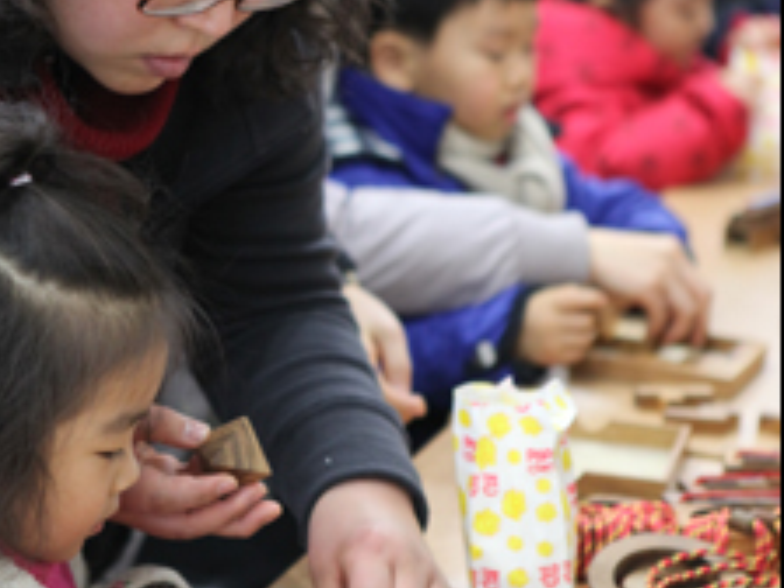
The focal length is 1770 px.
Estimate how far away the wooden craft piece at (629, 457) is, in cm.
157.6
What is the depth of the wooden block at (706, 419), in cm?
166.6
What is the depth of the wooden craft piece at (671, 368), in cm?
181.4
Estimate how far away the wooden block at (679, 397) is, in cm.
172.9
